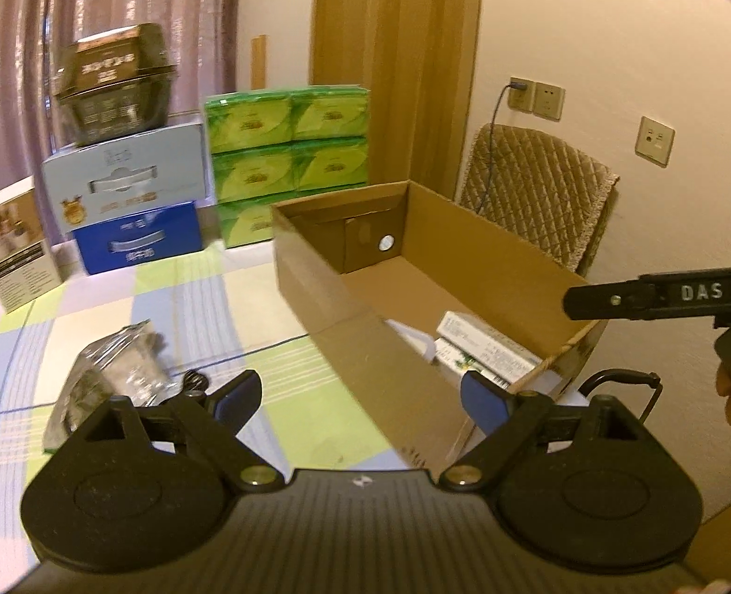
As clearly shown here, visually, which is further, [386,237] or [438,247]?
[386,237]

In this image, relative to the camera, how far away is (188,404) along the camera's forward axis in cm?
8.5

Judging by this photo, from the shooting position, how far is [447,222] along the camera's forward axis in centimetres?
44.9

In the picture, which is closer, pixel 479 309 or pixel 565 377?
pixel 565 377

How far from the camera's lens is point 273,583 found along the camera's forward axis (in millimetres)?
35

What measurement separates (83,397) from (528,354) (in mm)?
458

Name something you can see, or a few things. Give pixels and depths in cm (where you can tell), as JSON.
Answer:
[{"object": "checked tablecloth", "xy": [187, 291], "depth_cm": 45.8}, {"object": "crinkled clear plastic bag", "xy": [107, 374]}, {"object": "quilted chair", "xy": [538, 188], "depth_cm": 74.1}, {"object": "small black cable", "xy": [193, 382]}, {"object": "box", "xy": [365, 366], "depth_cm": 28.7}]

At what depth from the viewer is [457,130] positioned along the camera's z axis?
3.055ft

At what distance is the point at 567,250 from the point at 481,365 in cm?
52.7

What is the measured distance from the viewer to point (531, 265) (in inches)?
13.88

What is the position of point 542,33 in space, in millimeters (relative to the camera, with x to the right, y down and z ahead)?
(448, -654, 602)

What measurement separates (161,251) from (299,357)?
1.070 feet

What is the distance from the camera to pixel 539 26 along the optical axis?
0.60 m

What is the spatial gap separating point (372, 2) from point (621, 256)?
821 mm

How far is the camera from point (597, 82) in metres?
0.55

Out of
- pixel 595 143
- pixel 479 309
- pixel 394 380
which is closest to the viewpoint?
pixel 394 380

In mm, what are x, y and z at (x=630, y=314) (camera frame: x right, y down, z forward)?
(127, 9, 133)

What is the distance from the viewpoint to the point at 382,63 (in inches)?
27.39
